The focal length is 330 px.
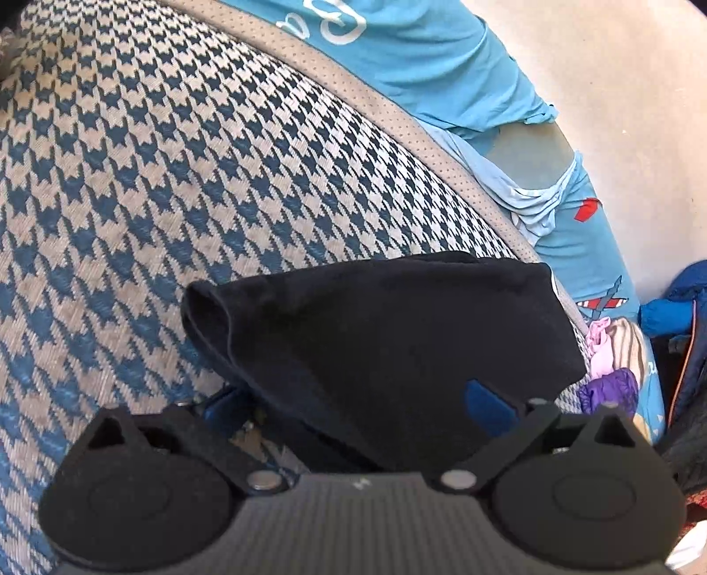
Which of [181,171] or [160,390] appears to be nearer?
[160,390]

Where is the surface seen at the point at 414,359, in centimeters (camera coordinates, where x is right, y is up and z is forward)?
(3.4, -3.5, 20.7)

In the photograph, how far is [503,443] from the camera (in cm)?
7.2

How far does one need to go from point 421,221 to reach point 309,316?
0.18 meters

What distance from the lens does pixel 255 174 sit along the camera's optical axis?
0.19m

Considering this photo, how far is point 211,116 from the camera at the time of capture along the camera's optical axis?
180 millimetres

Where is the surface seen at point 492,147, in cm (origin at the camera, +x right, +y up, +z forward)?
(17.1, 20.4, 37.0)

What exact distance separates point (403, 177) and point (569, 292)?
1.597 ft

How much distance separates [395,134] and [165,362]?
1.026 feet

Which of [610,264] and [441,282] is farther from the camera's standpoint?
[610,264]

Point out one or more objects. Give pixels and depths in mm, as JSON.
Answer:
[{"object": "houndstooth cover", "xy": [186, 186], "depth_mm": 157}, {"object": "houndstooth bed", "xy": [133, 186], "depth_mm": 136}]

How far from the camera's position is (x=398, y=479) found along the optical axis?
0.203 ft

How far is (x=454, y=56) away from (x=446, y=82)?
35 millimetres

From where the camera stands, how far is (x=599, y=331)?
0.64 metres

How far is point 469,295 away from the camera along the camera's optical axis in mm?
278

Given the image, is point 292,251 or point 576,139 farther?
point 576,139

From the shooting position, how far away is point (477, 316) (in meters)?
0.28

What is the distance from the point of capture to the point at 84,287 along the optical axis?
0.11 m
